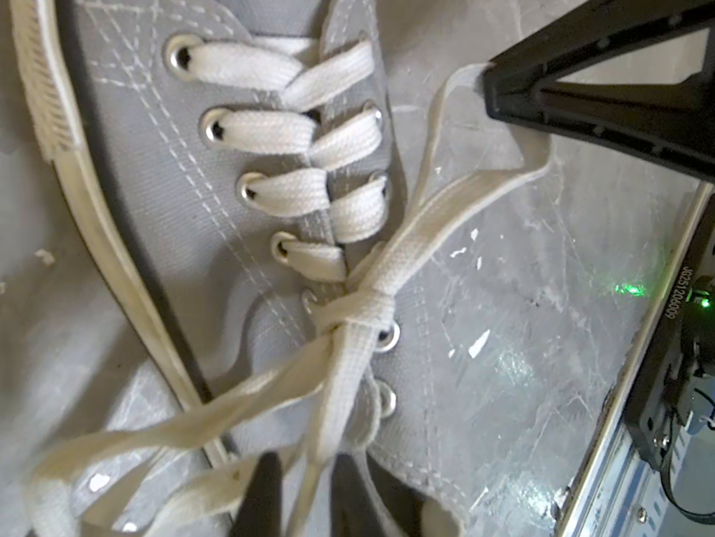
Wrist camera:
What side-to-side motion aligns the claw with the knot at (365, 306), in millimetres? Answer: Right 14 mm.
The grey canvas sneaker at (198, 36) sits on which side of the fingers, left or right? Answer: Left.
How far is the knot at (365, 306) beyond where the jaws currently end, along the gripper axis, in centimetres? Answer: 2.2 cm.
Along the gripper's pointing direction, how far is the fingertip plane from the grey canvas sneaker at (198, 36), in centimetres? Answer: 4.3 cm.
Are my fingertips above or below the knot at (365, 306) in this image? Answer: Below.
